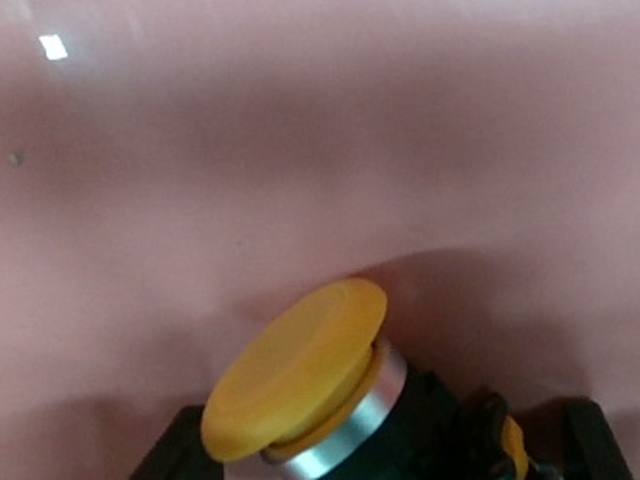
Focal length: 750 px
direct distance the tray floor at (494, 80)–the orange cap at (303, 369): 0.061m
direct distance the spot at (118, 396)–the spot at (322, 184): 0.065m
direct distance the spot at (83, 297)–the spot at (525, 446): 0.096m
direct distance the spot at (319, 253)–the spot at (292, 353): 0.024m
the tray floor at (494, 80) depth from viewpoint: 0.132m
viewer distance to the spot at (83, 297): 0.163m
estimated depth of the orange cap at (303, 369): 0.129m
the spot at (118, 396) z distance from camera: 0.169m
